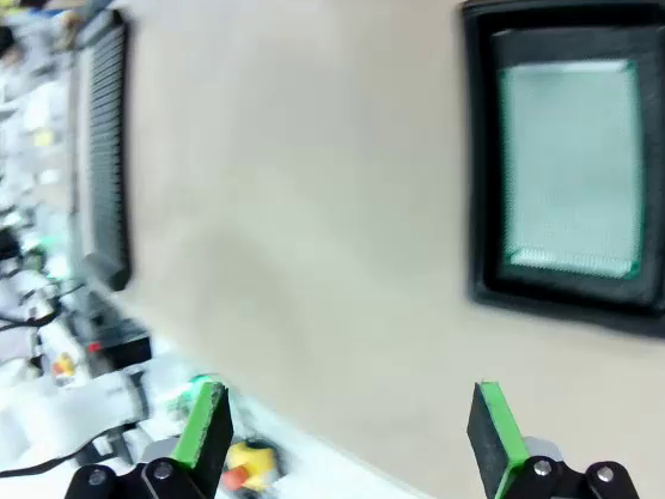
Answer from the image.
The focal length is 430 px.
**Question:** How far from the camera would you say the surface at (139, 338) is, in millimeters?
**Answer:** 2138 millimetres

**Question:** Between the surface at (664, 169) and the surface at (486, 204), which is nearer the lens?
**Answer:** The surface at (664, 169)

**Question:** Who is nearer to the camera, the surface at (239, 154) or the surface at (334, 12)?
**Answer:** The surface at (334, 12)

**Question:** Looking at this photo, what's the depth of the surface at (538, 81), in millimeters?
**Answer:** 222 millimetres

